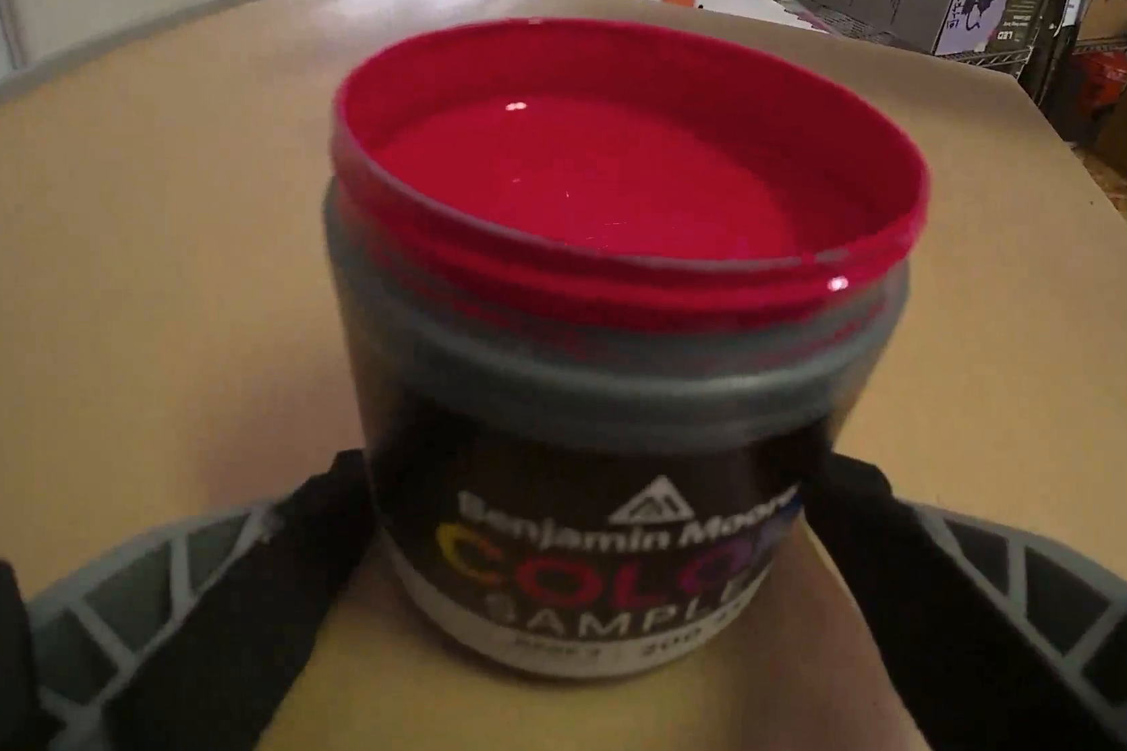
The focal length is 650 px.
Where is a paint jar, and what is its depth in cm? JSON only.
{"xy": [581, 350], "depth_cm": 6.1}
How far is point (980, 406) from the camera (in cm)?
16.0
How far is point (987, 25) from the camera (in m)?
1.171
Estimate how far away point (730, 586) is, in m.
0.091
